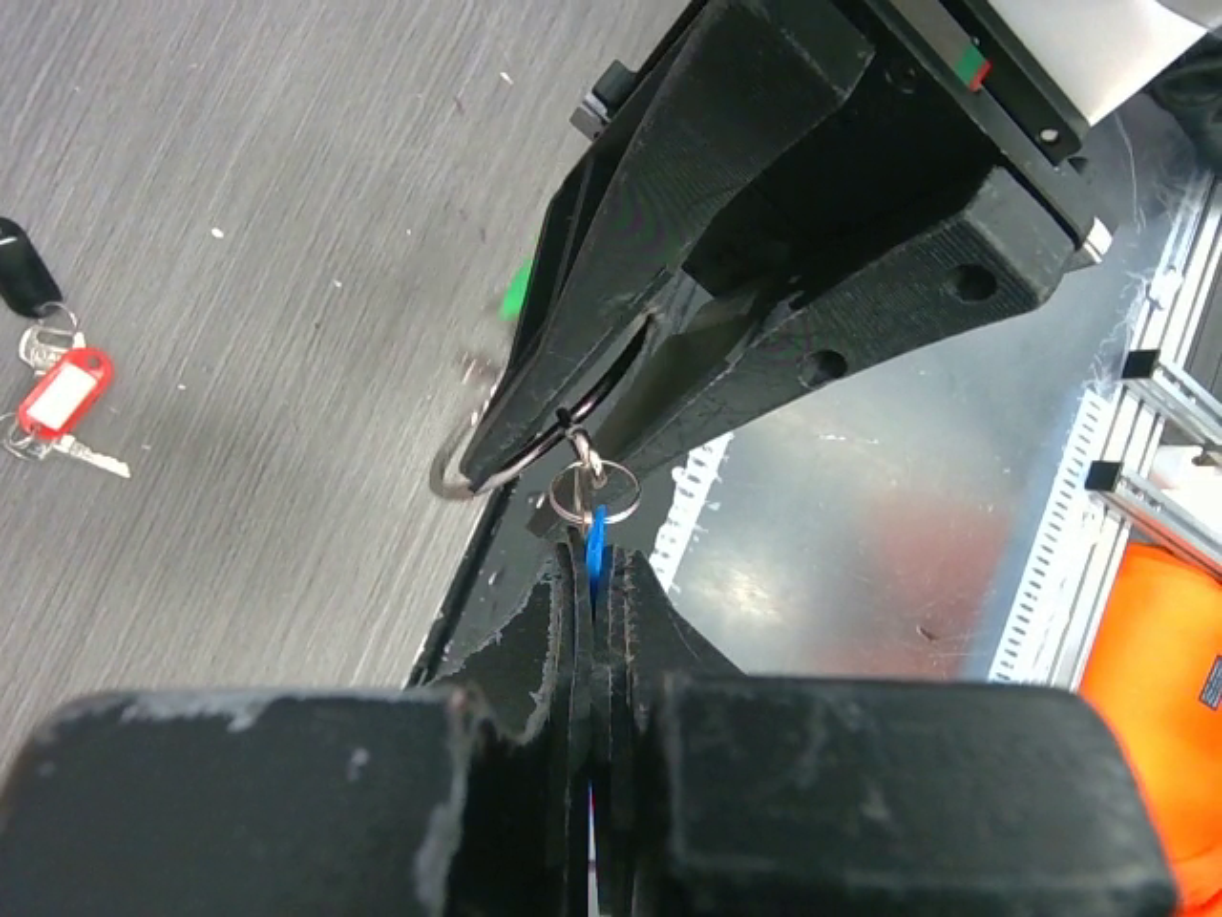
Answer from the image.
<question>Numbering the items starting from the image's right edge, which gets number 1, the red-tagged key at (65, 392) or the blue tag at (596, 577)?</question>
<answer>the blue tag</answer>
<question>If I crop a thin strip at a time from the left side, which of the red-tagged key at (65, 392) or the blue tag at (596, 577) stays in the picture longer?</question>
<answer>the blue tag</answer>
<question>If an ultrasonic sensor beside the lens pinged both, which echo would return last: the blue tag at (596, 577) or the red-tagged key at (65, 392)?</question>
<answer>the red-tagged key</answer>
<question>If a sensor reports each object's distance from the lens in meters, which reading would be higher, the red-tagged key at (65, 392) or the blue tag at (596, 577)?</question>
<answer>the red-tagged key</answer>
